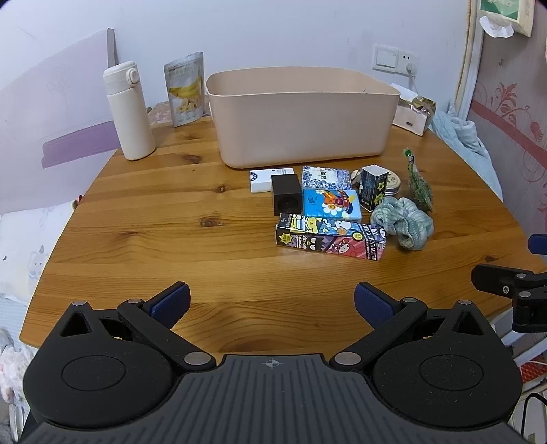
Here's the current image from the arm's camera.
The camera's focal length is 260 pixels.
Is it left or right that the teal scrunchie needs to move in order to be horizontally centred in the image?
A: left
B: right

A

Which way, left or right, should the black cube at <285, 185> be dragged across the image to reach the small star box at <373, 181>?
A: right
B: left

A

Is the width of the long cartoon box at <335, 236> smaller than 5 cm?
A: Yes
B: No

A

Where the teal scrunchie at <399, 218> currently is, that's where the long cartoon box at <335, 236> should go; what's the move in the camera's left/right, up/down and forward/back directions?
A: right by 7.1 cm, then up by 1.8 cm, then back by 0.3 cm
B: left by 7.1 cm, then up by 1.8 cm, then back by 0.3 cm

A

